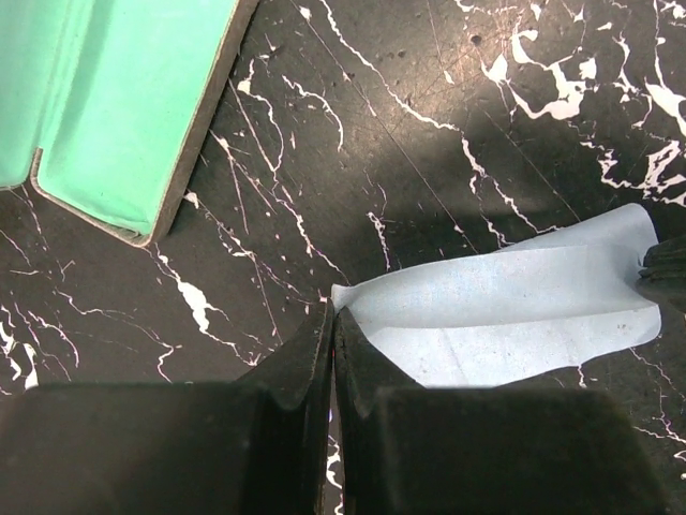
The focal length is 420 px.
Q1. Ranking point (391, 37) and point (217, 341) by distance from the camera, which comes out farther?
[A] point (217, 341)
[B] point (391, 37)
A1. A

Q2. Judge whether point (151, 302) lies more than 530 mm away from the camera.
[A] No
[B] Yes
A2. A

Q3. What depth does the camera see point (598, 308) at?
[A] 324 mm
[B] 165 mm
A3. B

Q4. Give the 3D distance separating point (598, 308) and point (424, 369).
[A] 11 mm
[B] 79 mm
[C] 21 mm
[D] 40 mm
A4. B

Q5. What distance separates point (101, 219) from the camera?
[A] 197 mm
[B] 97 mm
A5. A

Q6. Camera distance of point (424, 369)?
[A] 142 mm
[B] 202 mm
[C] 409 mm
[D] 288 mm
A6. B

